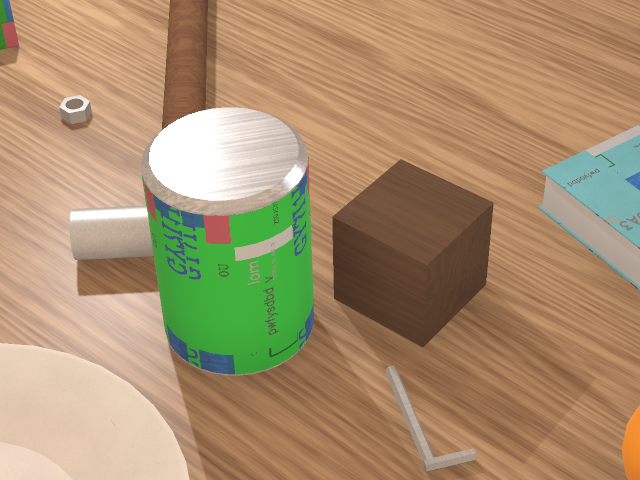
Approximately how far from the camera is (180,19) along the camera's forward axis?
31.46 inches

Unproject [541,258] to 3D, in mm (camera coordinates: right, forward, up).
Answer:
(116, 668, -10)

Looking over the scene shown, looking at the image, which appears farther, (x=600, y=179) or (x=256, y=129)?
(x=600, y=179)

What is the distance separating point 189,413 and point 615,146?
276 millimetres

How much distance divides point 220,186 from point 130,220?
0.127 m

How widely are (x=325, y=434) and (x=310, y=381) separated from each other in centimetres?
3.3

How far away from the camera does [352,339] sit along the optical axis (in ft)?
2.060

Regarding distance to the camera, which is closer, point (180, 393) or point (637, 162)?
point (180, 393)

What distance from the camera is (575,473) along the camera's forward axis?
22.25 inches

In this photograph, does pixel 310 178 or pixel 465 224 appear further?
pixel 310 178

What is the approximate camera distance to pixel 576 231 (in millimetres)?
678

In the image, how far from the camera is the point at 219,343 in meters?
0.592

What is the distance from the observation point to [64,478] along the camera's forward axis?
22.21 inches

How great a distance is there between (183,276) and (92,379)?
66mm

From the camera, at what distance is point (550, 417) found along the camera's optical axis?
1.932ft

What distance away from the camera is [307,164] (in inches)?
22.12

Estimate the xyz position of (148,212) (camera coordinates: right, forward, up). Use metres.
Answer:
(-0.076, 0.569, 0.012)
